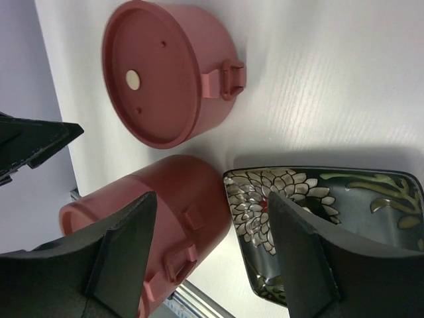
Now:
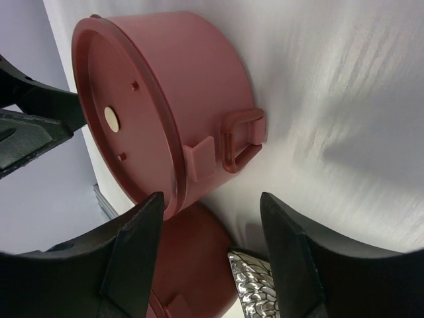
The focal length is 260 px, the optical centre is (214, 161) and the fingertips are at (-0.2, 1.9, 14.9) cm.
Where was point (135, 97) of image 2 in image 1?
[161, 53]
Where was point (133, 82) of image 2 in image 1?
[161, 41]
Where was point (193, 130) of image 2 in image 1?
[206, 64]
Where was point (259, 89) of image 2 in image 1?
[239, 49]
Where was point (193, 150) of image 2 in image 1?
[208, 74]
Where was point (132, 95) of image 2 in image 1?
[159, 52]
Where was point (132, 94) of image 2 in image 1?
[158, 52]
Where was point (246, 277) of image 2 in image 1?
[237, 199]
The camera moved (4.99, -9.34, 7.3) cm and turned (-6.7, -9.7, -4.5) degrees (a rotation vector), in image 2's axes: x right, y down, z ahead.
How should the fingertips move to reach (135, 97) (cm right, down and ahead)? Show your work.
Match in image 1: (161, 53)
Lens distortion: small
Without the rotation = (161, 53) rotated by (6.7, 9.7, 4.5) degrees = (214, 15)
Shift in y = 15 - 97 = -82 px
Pixels from centre = 15 - 161 = -146 px
Depth = (focal length * move down - pixels from centre * move ahead) / shift = (260 * (-9.34) - (-146) * 7.3) / (-82) = (-2428.4 - (-1065.8)) / (-82) = -1362.6 / (-82) = 16.6 cm
Right of the camera = (x - centre x) * depth / focal length = (135 - 214) * 16.6 / 260 = -5.0 cm
Down from the camera = (y - centre y) * depth / focal length = (97 - 161) * 16.6 / 260 = -4.1 cm
From the fingertips = (right, down, depth) - fingertips = (-5.0, -4.1, 16.6) - (-0.2, 1.9, 14.9) = (-4.8, -6.0, 1.7) cm
Is that point where the fingertips would close? no
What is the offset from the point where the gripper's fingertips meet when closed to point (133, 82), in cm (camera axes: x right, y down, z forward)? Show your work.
Match in image 1: (161, 41)
Lens distortion: small
Without the rotation = (161, 41) rotated by (6.7, 9.7, 4.5) degrees = (215, 2)
Shift in x = 215 - 133 = 82 px
Pixels from centre = 215 - 214 = 1 px
Depth = (focal length * move right - pixels from centre * move ahead) / shift = (260 * 4.99 - 1 * 7.3) / 82 = (1297.4 - 7.3) / 82 = 1290.1 / 82 = 15.7 cm
Right of the camera = (x - centre x) * depth / focal length = (133 - 214) * 15.7 / 260 = -4.9 cm
Down from the camera = (y - centre y) * depth / focal length = (82 - 161) * 15.7 / 260 = -4.8 cm
From the fingertips = (right, down, depth) - fingertips = (-4.9, -4.8, 15.7) - (-0.2, 1.9, 14.9) = (-4.7, -6.7, 0.8) cm
Is that point where the fingertips would close? no
